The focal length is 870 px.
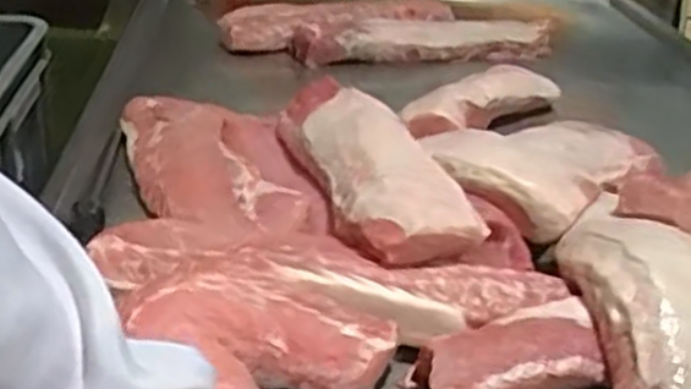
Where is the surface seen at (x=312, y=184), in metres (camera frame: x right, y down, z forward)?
(-0.038, -0.012, 1.017)

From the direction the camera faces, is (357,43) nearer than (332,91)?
No

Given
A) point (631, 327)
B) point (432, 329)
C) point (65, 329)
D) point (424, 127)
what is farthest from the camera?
point (424, 127)

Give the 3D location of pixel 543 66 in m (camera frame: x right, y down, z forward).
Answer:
(0.377, -0.243, 1.637)

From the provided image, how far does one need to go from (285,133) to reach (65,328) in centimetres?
81.8

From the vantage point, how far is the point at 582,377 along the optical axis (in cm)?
74.7

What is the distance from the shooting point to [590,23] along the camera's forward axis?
2.073 metres

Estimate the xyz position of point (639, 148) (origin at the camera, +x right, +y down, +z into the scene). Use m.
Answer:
(0.417, -0.065, 1.221)

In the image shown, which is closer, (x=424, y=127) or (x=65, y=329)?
(x=65, y=329)

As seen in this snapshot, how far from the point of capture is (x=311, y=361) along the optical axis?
74.6cm

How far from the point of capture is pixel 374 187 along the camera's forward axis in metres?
0.892

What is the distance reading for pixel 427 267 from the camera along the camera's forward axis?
848 mm

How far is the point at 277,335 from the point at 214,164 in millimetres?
360

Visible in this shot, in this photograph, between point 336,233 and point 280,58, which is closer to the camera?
point 336,233

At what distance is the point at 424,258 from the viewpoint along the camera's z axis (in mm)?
829

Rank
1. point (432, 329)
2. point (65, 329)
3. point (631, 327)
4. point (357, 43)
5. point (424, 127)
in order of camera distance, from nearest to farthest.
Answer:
1. point (65, 329)
2. point (631, 327)
3. point (432, 329)
4. point (424, 127)
5. point (357, 43)

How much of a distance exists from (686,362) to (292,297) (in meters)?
0.337

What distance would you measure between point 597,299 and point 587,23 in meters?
1.438

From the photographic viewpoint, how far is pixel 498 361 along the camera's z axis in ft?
2.467

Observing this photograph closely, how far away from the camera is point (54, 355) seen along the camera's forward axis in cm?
30.1

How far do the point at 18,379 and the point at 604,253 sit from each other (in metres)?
0.638

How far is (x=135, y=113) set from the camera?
1.236 m

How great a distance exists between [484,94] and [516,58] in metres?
0.395
